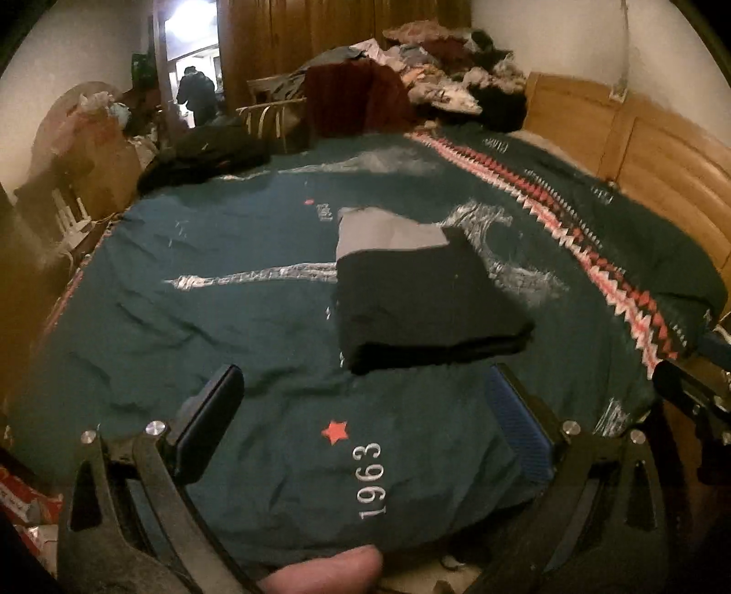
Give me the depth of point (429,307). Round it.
41 centimeters

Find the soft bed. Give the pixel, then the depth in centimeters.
(182,320), 40 centimeters

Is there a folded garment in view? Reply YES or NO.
YES

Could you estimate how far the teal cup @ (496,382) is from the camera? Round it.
Not in this picture

